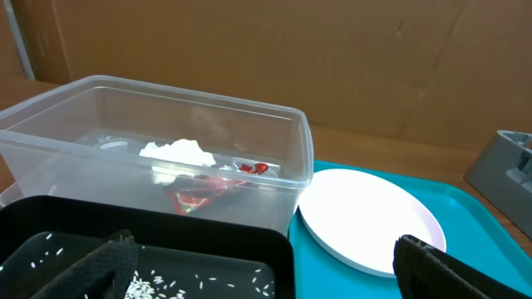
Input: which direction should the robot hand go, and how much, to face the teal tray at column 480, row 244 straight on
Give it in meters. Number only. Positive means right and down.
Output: 0.286, 0.198
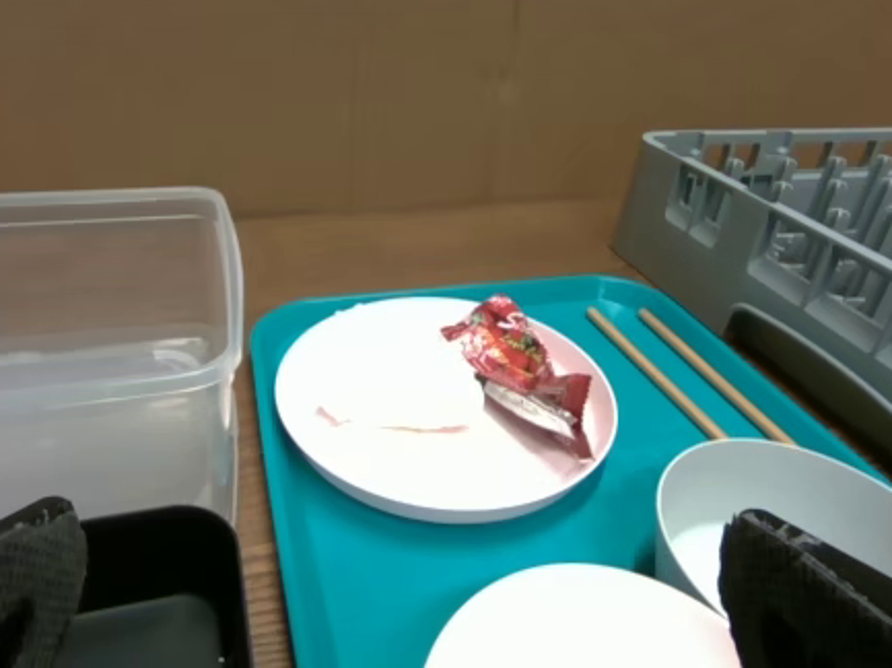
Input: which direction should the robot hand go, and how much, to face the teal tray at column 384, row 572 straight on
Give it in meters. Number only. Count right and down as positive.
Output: -0.009, 0.160
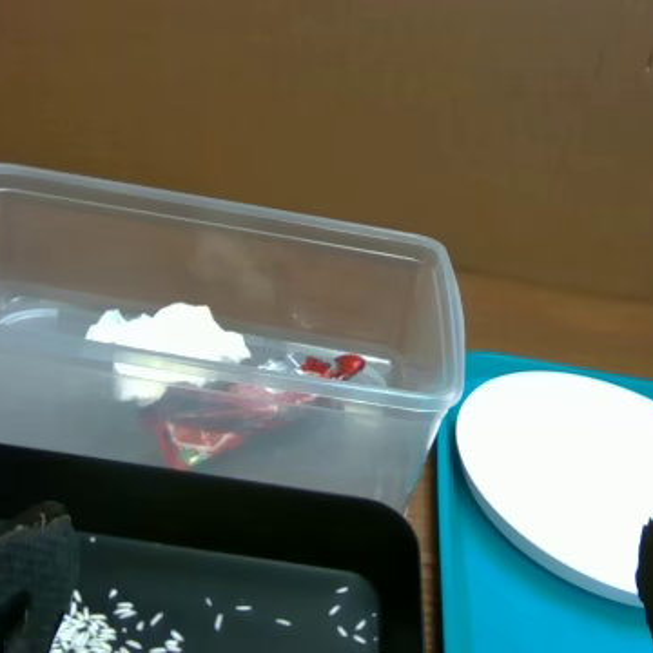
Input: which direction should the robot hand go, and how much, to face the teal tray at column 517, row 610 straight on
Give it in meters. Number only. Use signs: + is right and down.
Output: 0.075, 0.171
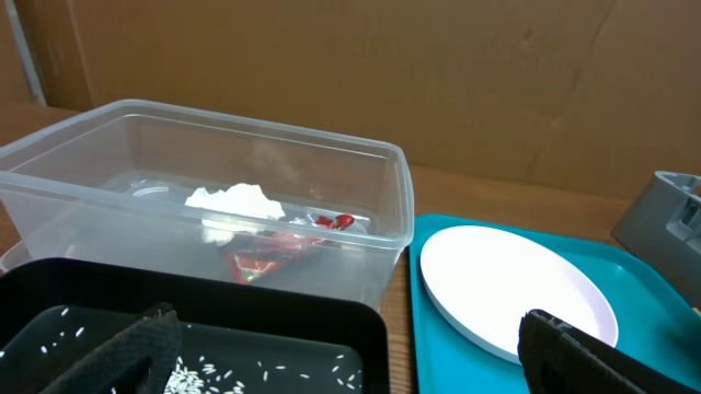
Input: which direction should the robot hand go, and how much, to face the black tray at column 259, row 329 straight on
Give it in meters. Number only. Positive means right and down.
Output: -0.072, 0.142
